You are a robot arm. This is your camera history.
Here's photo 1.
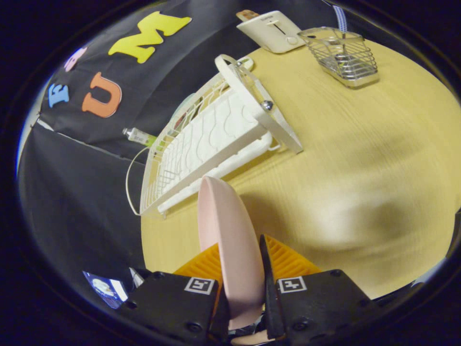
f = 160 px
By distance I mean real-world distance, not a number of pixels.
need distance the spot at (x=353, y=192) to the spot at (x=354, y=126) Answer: about 96 mm
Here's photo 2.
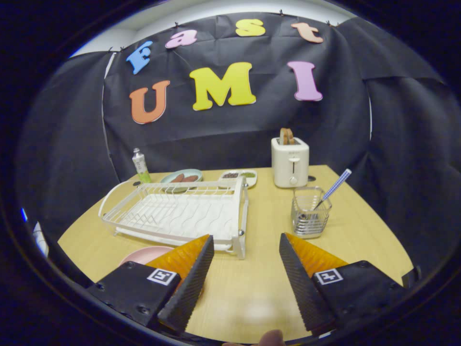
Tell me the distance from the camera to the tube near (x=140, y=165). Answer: about 657 mm
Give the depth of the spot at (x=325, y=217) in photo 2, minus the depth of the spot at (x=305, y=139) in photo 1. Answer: 79 mm
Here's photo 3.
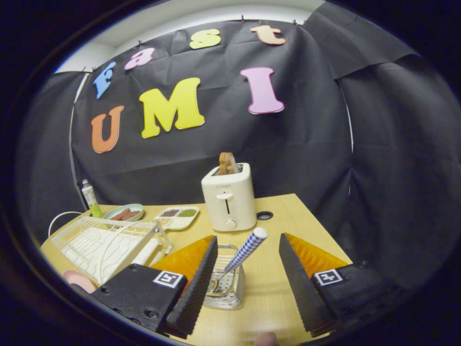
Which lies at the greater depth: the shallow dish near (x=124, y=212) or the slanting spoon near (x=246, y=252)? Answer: the shallow dish
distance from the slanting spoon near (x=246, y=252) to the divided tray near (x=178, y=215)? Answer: about 458 mm
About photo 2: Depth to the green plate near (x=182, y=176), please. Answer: about 759 mm
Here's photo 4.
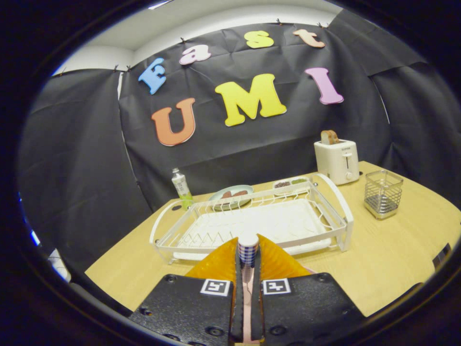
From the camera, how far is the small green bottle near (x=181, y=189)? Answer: about 654 mm
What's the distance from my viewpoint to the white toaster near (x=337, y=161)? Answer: about 451 mm
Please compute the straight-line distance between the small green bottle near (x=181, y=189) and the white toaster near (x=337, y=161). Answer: about 636 mm
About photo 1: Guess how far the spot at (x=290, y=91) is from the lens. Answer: about 234 mm
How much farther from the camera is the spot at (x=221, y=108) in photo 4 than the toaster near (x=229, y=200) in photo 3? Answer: 461 mm
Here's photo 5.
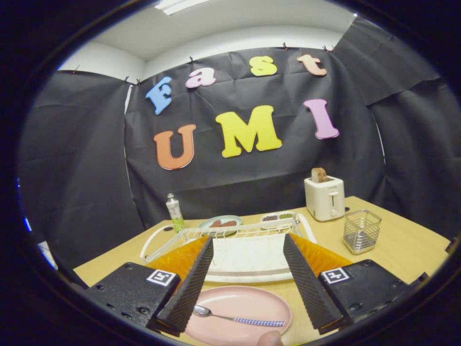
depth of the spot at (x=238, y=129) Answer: about 887 mm
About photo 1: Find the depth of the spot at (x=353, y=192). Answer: about 120 mm
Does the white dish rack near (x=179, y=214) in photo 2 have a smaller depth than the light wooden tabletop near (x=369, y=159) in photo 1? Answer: no
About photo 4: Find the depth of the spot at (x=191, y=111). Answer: about 845 mm
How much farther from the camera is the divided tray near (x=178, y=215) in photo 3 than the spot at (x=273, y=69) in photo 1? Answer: 215 mm
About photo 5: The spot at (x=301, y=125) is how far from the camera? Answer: about 808 mm
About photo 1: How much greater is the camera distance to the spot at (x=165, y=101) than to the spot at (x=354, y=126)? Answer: about 567 mm
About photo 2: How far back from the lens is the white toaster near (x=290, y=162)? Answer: about 486 mm
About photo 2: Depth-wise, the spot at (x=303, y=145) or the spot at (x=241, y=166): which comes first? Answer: the spot at (x=303, y=145)
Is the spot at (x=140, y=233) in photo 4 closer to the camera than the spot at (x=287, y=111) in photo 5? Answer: yes
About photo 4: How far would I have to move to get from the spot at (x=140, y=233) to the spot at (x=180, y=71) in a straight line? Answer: about 1102 mm
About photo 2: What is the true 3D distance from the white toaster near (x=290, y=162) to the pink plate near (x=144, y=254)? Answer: about 526 mm
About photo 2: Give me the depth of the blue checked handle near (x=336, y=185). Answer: about 256 mm
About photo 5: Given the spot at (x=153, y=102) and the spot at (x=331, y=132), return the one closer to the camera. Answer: the spot at (x=331, y=132)
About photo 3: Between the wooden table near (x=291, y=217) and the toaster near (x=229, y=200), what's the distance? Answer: about 206 mm
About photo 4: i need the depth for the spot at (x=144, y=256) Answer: about 351 mm
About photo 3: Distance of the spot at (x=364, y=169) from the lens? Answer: about 533 mm
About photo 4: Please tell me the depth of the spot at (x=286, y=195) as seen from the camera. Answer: about 540 mm
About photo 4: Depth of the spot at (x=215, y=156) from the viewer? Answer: about 890 mm
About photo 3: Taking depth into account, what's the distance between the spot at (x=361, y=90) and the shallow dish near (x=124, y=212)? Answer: about 1261 mm
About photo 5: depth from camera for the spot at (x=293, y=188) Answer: about 825 mm
